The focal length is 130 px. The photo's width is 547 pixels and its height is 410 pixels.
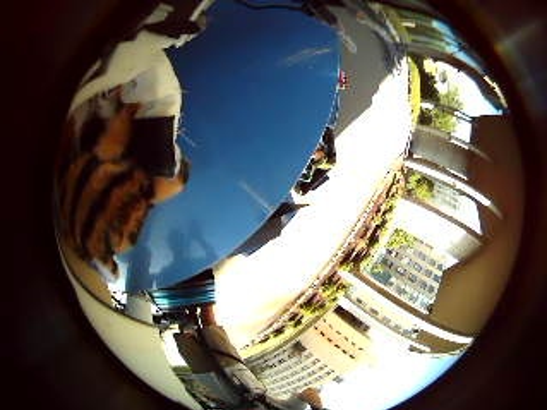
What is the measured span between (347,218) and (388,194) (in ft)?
11.692

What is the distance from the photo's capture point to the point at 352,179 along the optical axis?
87.41 inches

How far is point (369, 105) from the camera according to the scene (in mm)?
1592

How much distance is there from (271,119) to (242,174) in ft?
0.373

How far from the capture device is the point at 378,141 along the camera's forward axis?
234.0 centimetres

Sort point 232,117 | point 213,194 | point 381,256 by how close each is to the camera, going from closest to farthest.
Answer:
1. point 232,117
2. point 213,194
3. point 381,256

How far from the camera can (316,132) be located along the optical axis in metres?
0.272

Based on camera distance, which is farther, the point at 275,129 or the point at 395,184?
the point at 395,184

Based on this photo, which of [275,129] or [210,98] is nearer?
[210,98]

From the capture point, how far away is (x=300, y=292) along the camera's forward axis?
348.9 centimetres

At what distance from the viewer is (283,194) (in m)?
0.307

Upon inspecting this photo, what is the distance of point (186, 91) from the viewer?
0.115 metres

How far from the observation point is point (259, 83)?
0.157 meters

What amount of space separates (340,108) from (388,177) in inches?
180.98

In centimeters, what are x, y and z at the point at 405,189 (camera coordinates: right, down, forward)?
(695.9, -59.9, 469.6)

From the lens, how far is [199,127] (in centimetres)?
15.3

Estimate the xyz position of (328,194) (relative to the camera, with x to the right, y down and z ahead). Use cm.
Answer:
(84.9, -14.5, 189.4)

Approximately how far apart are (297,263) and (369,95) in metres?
3.499

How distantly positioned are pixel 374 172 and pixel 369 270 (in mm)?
5443

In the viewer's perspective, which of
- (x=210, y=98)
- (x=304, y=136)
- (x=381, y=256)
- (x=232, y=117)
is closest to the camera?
(x=210, y=98)

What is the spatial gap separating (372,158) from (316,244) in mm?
2539

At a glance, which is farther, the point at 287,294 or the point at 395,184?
the point at 395,184

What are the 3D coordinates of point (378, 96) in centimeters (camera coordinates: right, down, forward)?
(229.8, -236.4, 166.1)
